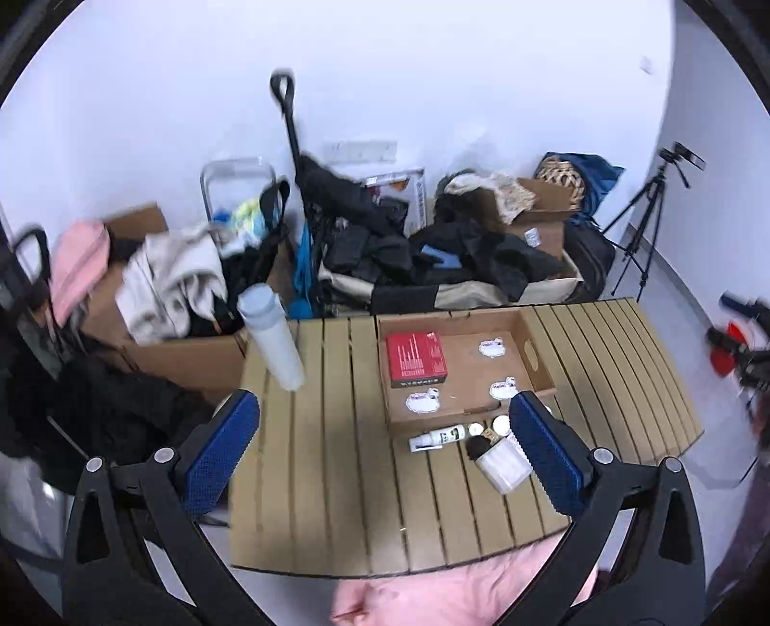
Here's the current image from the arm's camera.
1. Imagine someone sliding the white bottle located at (260, 307) over to the red box located at (415, 357). Right or left, in the image?
Right.
2. Does the red box located at (415, 357) have a width below 0.06 m? (Y/N)
N.
